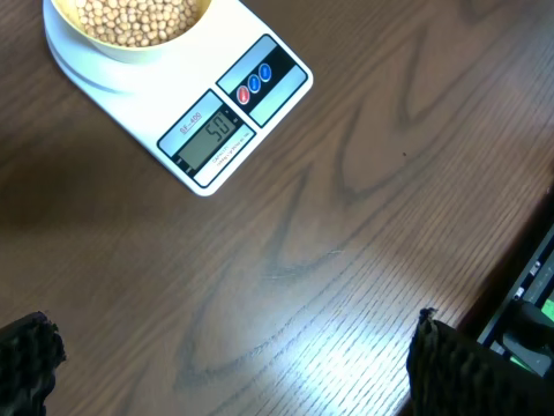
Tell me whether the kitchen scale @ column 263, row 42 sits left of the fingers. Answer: no
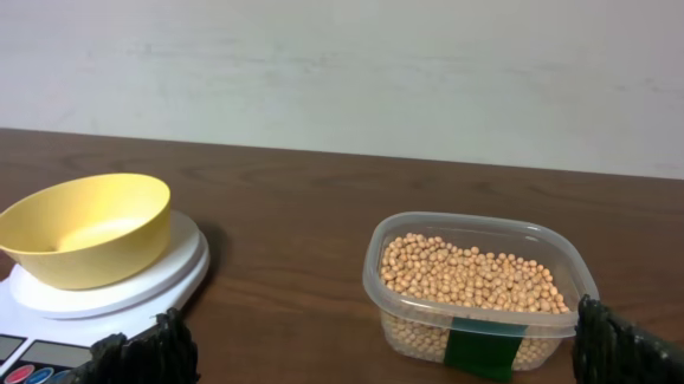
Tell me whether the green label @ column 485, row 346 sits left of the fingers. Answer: no
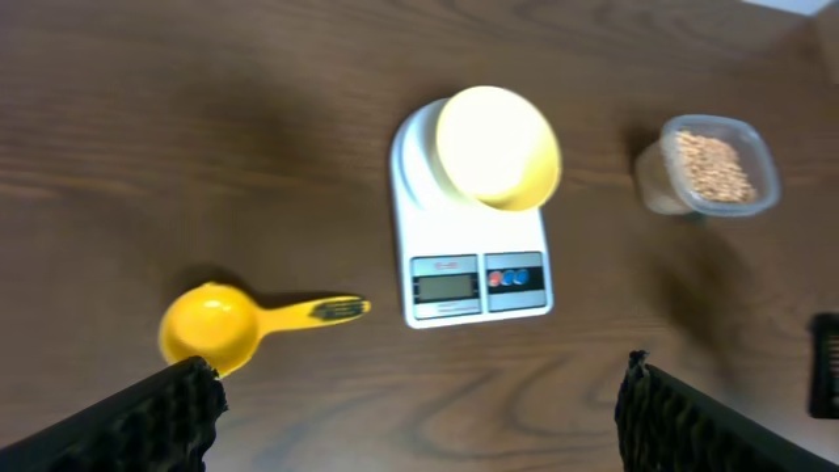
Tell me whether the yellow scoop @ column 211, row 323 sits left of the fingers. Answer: yes
